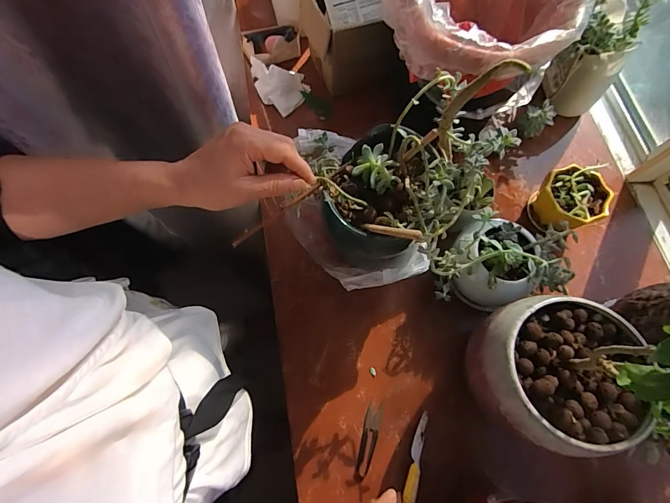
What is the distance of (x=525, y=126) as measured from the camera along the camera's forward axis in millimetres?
682

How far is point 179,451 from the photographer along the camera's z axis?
306 millimetres

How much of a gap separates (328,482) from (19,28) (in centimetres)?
63.5

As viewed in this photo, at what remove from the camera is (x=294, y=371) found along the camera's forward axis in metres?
0.58

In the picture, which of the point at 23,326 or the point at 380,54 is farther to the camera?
the point at 380,54

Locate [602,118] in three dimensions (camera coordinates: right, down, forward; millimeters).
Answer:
(523, -259, 719)

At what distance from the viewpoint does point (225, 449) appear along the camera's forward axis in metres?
0.39

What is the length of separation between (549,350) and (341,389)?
297 mm

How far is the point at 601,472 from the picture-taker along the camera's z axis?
0.53 meters

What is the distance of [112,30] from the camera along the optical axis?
332 mm

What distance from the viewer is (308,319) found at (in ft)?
1.97

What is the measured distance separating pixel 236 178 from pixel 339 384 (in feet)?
1.24

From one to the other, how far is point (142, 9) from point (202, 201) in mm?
165

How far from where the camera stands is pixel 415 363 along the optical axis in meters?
0.58

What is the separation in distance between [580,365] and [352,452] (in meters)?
0.33

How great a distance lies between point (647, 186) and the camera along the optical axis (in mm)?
668

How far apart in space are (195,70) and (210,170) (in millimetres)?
135

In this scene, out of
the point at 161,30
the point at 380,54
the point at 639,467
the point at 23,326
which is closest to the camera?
the point at 23,326

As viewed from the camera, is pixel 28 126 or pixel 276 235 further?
pixel 276 235

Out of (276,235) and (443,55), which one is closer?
(443,55)

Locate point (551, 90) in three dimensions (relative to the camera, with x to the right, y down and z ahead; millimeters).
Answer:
(418, -310, 709)

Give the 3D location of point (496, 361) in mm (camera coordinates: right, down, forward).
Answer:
(177, 121, 403)

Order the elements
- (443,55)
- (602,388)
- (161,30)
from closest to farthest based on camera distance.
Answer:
1. (161,30)
2. (602,388)
3. (443,55)
